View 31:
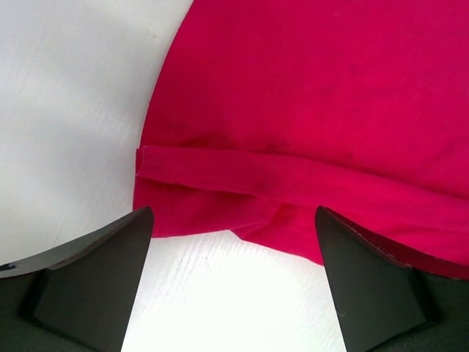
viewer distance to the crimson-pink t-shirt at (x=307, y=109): 0.209 m
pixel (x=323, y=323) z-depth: 0.241 m
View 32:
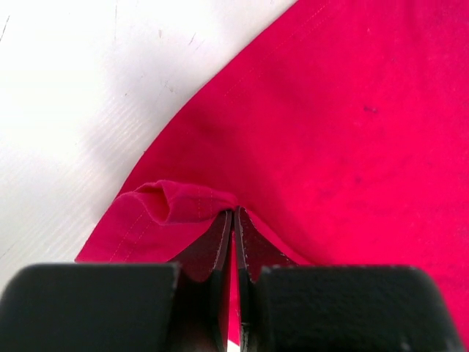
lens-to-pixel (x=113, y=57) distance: 0.179 m
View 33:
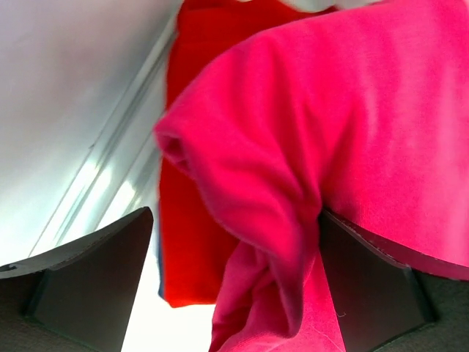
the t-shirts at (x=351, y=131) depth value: 0.124 m
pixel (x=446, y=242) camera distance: 0.134 m
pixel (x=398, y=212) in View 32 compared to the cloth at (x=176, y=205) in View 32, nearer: The cloth at (x=176, y=205) in View 32
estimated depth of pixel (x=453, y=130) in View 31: 0.226 m
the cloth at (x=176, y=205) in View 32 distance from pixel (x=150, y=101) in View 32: 0.075 m
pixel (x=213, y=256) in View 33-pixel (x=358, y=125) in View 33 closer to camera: Pixel (x=358, y=125) in View 33
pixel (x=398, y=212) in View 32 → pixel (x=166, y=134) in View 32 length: 0.175 m
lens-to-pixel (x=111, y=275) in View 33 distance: 0.102 m
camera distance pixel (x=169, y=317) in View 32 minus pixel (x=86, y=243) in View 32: -0.148 m
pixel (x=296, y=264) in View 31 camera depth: 0.229 m
